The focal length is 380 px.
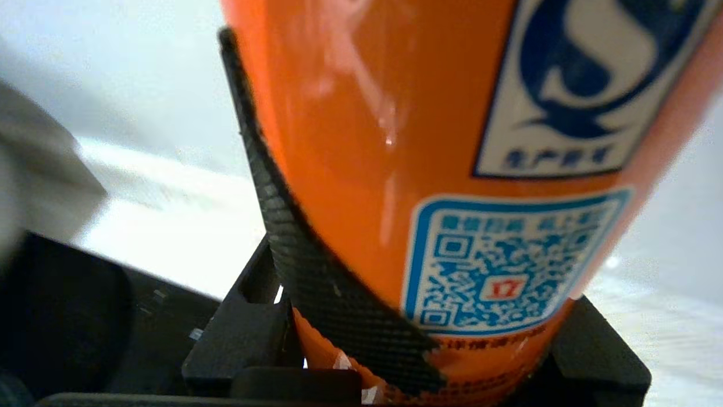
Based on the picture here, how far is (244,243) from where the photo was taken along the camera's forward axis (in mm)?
268

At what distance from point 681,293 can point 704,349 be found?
1.16 inches

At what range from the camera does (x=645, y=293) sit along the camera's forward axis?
21.2cm

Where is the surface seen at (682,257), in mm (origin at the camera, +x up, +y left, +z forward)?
(-29, -171, 198)

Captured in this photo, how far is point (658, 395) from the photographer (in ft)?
0.60

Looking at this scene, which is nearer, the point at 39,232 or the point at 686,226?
the point at 686,226

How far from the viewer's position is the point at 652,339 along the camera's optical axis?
7.87 inches

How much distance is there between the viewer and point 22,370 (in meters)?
0.20

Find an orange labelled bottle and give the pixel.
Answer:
(395, 148)

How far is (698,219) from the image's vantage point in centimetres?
18.6

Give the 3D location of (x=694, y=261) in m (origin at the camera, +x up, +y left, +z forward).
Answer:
(-0.031, -0.177, 0.197)

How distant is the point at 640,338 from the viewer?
0.20 m

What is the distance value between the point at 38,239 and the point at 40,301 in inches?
2.23

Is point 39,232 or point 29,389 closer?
point 29,389

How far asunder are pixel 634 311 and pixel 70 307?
0.33 m

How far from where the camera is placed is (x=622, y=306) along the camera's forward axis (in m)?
0.21
